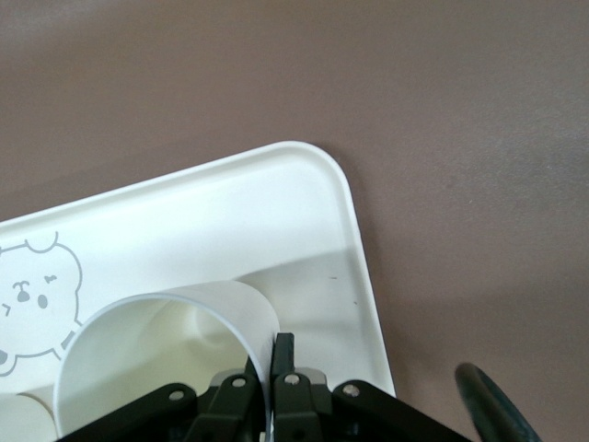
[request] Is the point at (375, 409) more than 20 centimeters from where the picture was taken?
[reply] nope
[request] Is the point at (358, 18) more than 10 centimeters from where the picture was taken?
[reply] yep
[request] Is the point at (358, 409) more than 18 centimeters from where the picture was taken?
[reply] nope
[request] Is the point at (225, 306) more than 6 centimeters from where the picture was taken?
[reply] yep
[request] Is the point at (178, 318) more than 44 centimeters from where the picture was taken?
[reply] nope
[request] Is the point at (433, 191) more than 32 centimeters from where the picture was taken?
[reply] nope
